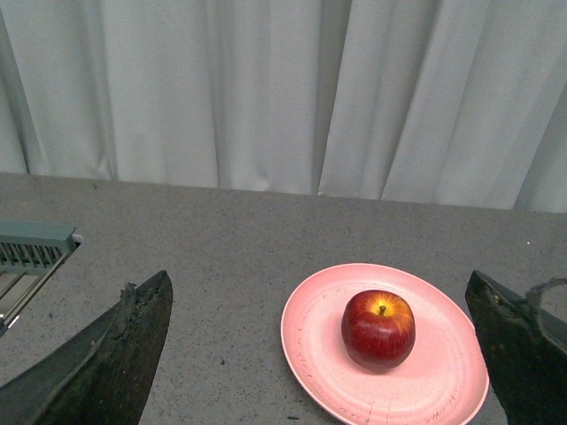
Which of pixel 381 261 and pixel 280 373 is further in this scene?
pixel 381 261

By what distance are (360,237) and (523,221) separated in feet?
1.141

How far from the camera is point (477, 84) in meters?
0.587

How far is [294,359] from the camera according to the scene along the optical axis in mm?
379

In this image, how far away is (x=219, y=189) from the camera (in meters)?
0.718

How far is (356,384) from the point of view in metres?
0.369

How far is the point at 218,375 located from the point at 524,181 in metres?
0.673

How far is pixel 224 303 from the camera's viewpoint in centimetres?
46.2

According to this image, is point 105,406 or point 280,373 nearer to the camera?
point 105,406

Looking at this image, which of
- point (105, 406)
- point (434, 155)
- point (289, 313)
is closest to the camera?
point (105, 406)

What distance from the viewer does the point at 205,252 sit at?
0.547 meters

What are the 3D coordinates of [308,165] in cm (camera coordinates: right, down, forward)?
(4.9, -10.1, 67.9)

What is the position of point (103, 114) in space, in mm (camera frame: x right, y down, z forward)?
(-341, -196, 666)

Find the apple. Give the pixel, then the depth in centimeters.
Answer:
(378, 329), 35.0 centimeters

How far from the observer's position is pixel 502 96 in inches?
23.23

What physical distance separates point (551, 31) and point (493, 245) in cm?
34.4

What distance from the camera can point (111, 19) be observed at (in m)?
0.560

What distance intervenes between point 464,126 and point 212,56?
457 millimetres
